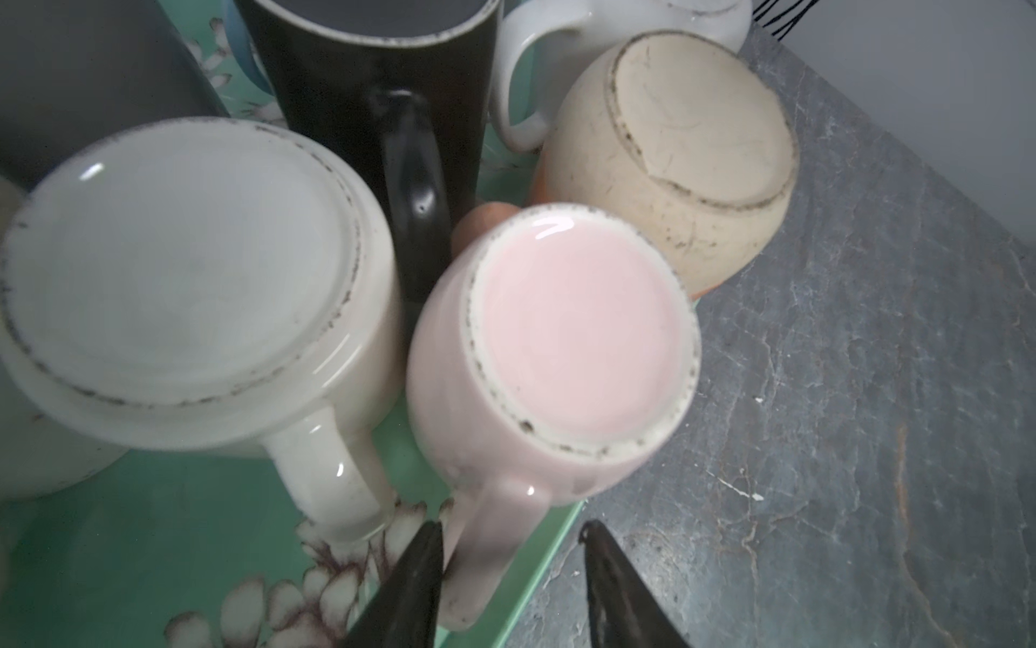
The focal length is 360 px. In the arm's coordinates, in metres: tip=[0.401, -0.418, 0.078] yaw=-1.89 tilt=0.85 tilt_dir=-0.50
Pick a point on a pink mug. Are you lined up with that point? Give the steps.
Pink mug: at (577, 331)
Spot straight below the gripper: (511, 539)
Gap right in the picture ≈ 0.006 m
Gap up in the picture ≈ 0.040 m
Picture right, in the arm's axes = (cos(yaw), sin(yaw)) = (cos(-1.89), sin(-1.89)) = (-0.314, -0.949)
Picture up, in the arm's axes = (-sin(yaw), cos(yaw)) = (0.949, -0.314)
Move = gap right × picture right + gap up × picture up = 0.006 × (-0.314, -0.949) + 0.040 × (0.949, -0.314) = (0.036, -0.018) m
Target = tip + move = (0.401, -0.418) + (0.036, -0.018) = (0.437, -0.436) m
Length of the move = √(0.036² + (-0.018)²) = 0.040 m
Lined up (within 0.02 m)? 0.040 ≥ 0.02, so no
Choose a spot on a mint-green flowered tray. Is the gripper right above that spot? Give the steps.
Mint-green flowered tray: at (111, 561)
Spot straight below the gripper: (511, 539)
Gap right in the picture ≈ -0.128 m
Gap up in the picture ≈ -0.011 m
Picture right, in the arm's axes = (cos(yaw), sin(yaw)) = (cos(-1.89), sin(-1.89)) = (-0.314, -0.949)
Picture up, in the arm's axes = (-sin(yaw), cos(yaw)) = (0.949, -0.314)
Move = gap right × picture right + gap up × picture up = -0.128 × (-0.314, -0.949) + (-0.011) × (0.949, -0.314) = (0.030, 0.125) m
Target = tip + move = (0.401, -0.418) + (0.030, 0.125) = (0.431, -0.293) m
Length of the move = √(0.030² + 0.125²) = 0.129 m
Lined up (within 0.02 m)? 0.129 ≥ 0.02, so no
